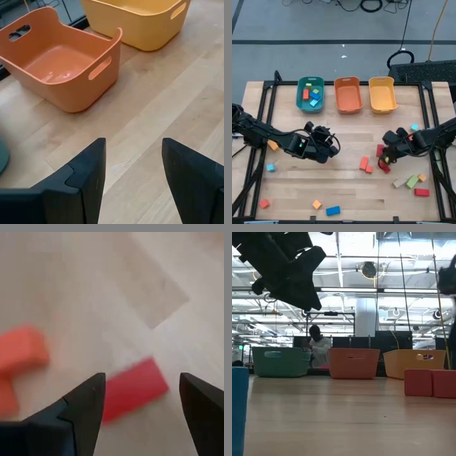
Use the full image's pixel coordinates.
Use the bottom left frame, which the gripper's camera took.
How far away from the viewer does pixel column 185, row 334 sit, in m? Round it. -> Somewhere near 0.18 metres.
Pixel column 55, row 336 further away than the red bar near column 134, row 389? -> Yes
Pixel column 30, row 311 vs pixel column 171, row 382, which is nearer the lens? -> Pixel column 171, row 382, by the look of it.
Of pixel column 148, row 328 and pixel column 199, row 400, is the latter farther from the camera? -> No
